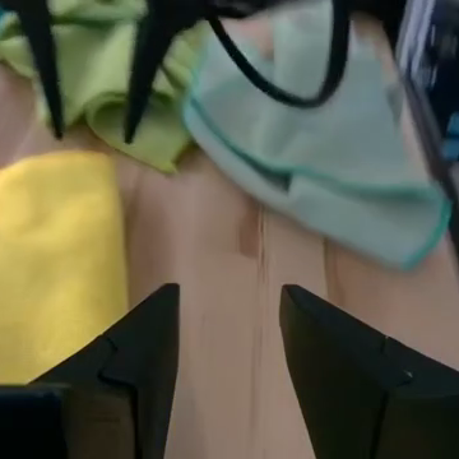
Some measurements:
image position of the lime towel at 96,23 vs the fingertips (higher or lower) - Higher.
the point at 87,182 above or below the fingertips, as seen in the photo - Above.
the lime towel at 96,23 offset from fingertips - 10.4 cm to the left, 10.7 cm up, 31.6 cm forward.
